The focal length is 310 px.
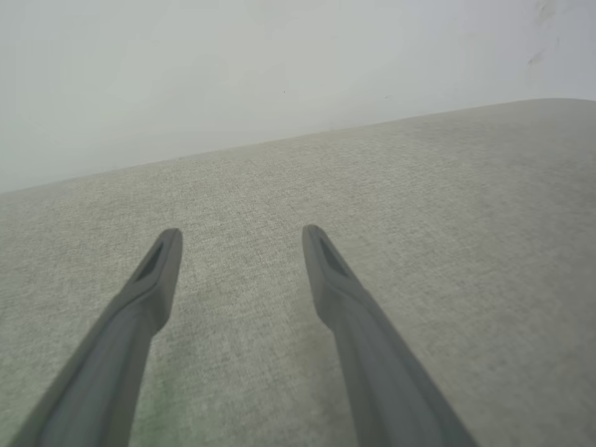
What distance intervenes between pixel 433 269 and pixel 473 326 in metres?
0.032

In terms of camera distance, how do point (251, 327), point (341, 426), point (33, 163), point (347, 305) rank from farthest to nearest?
point (33, 163)
point (251, 327)
point (341, 426)
point (347, 305)

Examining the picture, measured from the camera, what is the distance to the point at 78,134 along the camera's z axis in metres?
0.371

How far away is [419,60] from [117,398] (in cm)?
62.1

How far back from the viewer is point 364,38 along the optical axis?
470 millimetres

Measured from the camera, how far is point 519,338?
0.126 m

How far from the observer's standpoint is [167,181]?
9.11 inches

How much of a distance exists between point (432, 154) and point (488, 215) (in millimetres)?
91

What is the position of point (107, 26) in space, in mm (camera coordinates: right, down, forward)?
(-226, -237, 326)

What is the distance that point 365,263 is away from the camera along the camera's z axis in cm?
15.5

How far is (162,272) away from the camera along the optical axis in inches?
3.35

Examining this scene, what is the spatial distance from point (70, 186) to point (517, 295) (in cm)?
30.1

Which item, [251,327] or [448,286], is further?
[448,286]

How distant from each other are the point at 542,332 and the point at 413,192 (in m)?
0.107

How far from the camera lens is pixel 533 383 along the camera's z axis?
0.111 meters

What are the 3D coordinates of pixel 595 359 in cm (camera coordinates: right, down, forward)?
(10.9, 5.0, 12.0)

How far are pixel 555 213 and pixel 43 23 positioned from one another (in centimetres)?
50.5

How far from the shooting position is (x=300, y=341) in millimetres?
119

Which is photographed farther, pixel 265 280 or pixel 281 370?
pixel 265 280

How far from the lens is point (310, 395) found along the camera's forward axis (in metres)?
0.104

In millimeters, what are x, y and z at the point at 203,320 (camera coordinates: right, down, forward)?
(-39, 40, 124)

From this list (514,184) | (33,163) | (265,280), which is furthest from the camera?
(33,163)

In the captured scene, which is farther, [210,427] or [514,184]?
[514,184]
